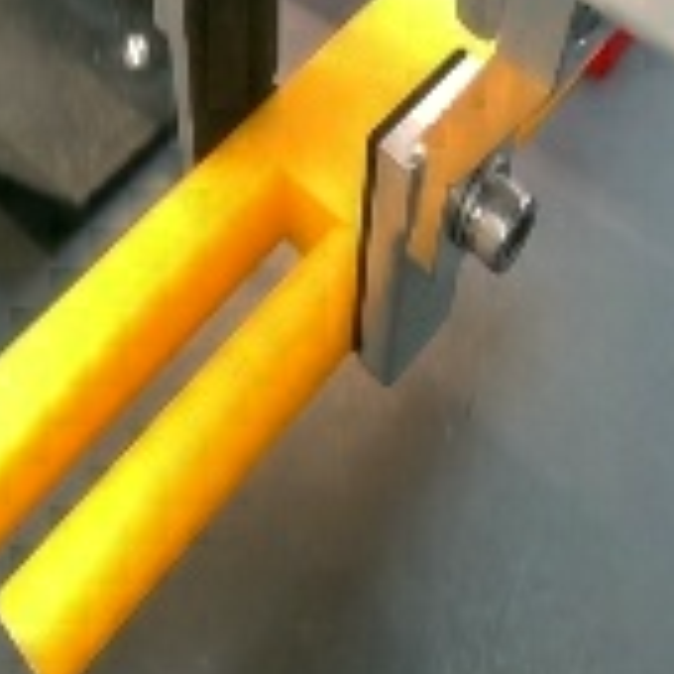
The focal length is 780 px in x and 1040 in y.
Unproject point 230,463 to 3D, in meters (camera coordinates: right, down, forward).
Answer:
(-0.018, 0.016, 0.131)

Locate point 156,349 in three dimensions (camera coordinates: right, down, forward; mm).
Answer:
(-33, 2, 139)

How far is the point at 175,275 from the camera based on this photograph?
0.459 feet

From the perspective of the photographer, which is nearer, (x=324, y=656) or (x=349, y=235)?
(x=349, y=235)

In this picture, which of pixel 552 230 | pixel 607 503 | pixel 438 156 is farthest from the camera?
pixel 552 230

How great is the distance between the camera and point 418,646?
172 millimetres

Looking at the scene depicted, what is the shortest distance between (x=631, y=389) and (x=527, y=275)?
3.7 centimetres

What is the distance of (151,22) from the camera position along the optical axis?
272mm

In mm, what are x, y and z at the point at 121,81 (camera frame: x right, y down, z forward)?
(-72, -64, 256)

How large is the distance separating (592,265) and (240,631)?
127 millimetres

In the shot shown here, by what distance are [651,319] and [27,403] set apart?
0.544 ft

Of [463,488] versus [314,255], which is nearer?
[314,255]

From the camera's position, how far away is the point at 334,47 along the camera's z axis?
0.171 m

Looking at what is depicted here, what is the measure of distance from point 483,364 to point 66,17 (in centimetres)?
17.5

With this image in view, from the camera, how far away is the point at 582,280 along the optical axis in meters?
0.225

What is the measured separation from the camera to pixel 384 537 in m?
0.185

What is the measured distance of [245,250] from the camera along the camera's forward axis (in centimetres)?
15.0

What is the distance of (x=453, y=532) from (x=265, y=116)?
0.279 ft

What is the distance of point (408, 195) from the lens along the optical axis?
0.383 feet

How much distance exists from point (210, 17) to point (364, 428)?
8.9cm

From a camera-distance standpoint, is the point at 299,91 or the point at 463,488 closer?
the point at 299,91

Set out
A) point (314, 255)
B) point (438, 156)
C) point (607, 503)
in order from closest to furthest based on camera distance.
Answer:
point (438, 156) < point (314, 255) < point (607, 503)

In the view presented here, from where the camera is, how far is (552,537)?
0.609ft
